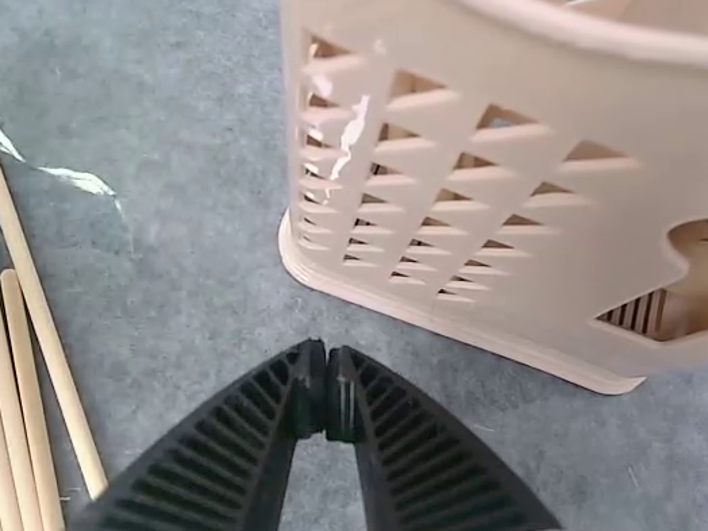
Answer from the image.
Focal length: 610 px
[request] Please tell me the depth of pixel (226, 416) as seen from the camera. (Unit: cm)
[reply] 10.7
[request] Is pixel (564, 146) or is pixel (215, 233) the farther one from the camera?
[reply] pixel (215, 233)
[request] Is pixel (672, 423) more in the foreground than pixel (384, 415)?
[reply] No
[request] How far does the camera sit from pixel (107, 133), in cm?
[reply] 23.3
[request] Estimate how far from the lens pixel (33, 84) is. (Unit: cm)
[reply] 23.6
